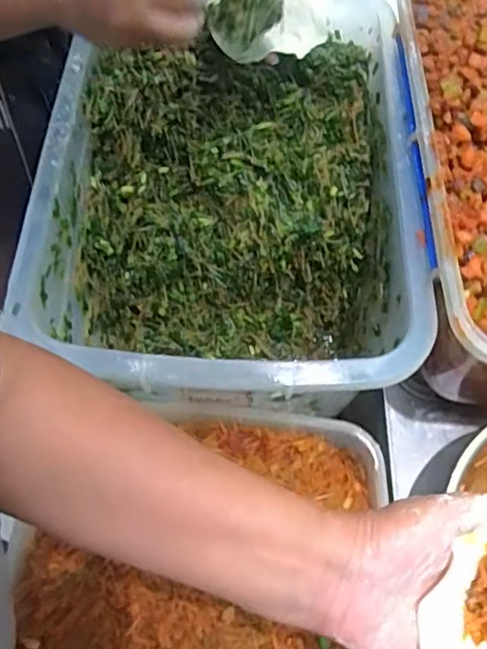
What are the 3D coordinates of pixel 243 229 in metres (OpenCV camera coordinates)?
(0.000, -0.096, 0.615)

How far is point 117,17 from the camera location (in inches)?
17.14

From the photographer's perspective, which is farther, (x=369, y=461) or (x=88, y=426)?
(x=369, y=461)

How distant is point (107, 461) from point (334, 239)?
0.37m

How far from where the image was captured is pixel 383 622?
0.32 metres

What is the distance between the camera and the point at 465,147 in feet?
1.64

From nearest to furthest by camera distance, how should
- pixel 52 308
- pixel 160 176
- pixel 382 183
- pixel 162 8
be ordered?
1. pixel 162 8
2. pixel 52 308
3. pixel 382 183
4. pixel 160 176

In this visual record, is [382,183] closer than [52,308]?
No

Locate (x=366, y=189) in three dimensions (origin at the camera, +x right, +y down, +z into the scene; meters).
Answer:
(0.123, -0.135, 0.609)

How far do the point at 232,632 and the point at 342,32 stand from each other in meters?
0.59

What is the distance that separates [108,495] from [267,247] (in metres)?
0.36

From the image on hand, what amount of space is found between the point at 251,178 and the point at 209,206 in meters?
0.05

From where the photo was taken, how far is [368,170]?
609 mm

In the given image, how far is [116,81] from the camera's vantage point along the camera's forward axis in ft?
2.03

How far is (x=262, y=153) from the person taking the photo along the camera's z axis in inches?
25.19

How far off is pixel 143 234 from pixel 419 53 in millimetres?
314

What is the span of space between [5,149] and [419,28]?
468 millimetres

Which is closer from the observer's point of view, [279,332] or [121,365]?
[121,365]

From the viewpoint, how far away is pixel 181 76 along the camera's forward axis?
63.0 centimetres

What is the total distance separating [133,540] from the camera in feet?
1.07

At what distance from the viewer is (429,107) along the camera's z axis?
0.52 m

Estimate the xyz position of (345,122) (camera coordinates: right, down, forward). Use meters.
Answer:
(0.110, -0.218, 0.651)

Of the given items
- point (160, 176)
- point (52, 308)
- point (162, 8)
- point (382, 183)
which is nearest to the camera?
point (162, 8)
